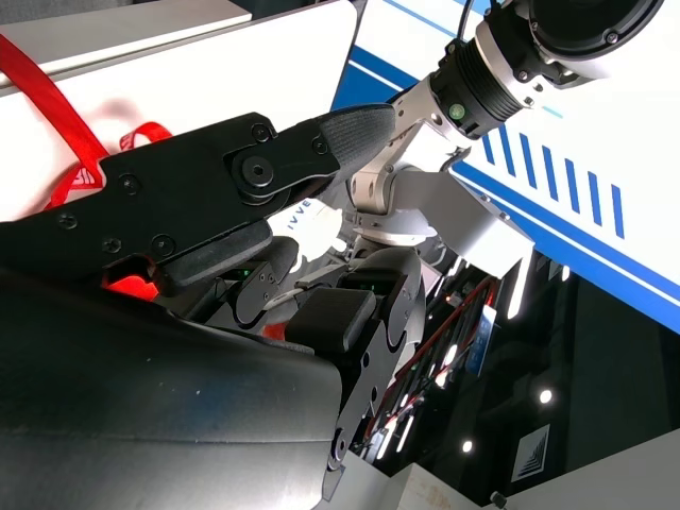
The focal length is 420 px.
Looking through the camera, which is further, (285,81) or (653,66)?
(653,66)

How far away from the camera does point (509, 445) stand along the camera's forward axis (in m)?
2.820

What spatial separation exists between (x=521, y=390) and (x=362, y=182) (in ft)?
10.623

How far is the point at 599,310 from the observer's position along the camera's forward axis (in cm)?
295.9

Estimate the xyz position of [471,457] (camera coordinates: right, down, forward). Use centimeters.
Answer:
(94.2, 146.6, 305.8)

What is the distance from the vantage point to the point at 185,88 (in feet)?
1.051

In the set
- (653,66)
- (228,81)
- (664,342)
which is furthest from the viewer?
(664,342)

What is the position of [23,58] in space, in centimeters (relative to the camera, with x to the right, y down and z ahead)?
(-15.7, -9.8, 20.4)

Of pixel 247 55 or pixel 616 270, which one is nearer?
pixel 247 55

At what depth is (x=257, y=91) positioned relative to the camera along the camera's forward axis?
0.421 m

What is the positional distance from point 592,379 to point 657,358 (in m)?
0.390

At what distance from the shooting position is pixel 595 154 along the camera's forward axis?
92.5 centimetres

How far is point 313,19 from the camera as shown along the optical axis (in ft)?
1.453

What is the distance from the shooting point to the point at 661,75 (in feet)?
2.547

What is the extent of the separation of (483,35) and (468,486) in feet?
10.567

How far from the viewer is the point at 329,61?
21.46 inches

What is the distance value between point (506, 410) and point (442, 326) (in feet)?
5.175

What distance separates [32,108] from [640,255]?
1179 mm

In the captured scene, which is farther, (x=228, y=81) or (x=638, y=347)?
(x=638, y=347)

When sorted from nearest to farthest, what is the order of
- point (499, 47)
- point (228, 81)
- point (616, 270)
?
point (499, 47)
point (228, 81)
point (616, 270)

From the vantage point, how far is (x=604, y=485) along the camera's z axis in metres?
1.690

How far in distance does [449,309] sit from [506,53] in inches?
183.55

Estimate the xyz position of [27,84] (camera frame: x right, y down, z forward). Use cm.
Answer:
(-15.9, -8.8, 20.9)
